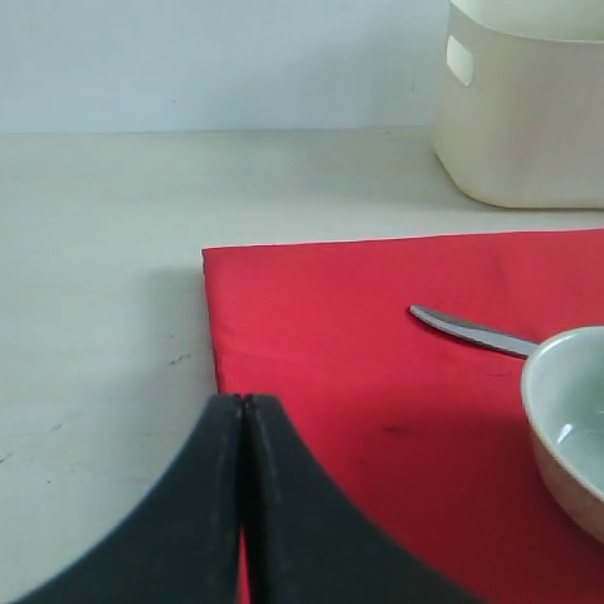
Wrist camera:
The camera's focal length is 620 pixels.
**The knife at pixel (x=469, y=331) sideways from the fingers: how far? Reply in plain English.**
Close to 133 mm to the right.

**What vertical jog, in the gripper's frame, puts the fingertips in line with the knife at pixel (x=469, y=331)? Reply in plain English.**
Shift 88 mm down.

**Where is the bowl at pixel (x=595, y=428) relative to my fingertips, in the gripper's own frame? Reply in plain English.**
The gripper should go 174 mm to the right, 108 mm down and 162 mm forward.

